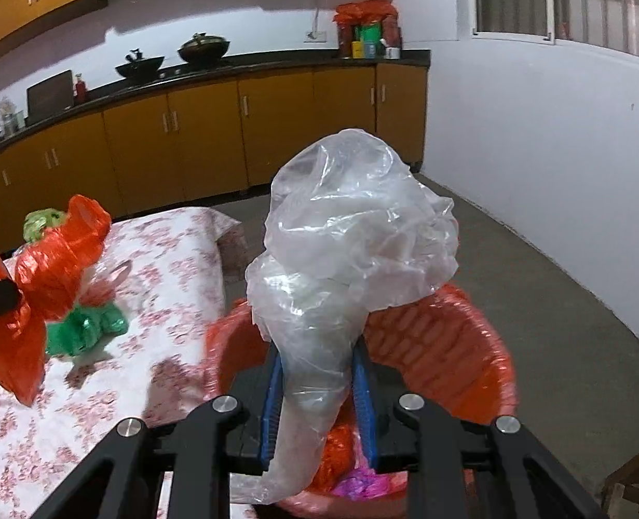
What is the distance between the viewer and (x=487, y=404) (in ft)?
0.77

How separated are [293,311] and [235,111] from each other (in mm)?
1697

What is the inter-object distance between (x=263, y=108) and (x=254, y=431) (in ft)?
5.73

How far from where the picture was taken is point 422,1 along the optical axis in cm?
147.0

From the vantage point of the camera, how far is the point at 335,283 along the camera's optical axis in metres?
0.10

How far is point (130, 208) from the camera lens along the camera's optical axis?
1596mm

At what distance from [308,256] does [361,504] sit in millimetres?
171

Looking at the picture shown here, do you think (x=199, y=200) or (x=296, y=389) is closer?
(x=296, y=389)

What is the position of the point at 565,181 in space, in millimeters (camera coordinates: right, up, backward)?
(1045, 335, -1039)

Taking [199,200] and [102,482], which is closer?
[102,482]

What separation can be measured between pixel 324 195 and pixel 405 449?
0.241 ft

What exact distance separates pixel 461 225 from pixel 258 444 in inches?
63.46

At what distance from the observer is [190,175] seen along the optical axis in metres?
1.63

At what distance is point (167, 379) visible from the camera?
24.9 centimetres

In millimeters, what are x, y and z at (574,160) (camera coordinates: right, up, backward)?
(1053, 413, -961)

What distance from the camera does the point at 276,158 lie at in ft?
5.73

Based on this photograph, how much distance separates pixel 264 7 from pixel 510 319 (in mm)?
2285

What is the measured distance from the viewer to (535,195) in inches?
48.15

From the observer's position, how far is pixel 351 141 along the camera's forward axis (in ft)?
0.32

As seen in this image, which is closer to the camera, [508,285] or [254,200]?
[508,285]

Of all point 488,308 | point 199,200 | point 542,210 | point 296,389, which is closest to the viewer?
point 296,389

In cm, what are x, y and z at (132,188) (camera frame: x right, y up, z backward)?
(-104.6, 40.1, -154.0)

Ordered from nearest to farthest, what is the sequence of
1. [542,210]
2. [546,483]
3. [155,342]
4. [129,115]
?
[546,483]
[155,342]
[542,210]
[129,115]
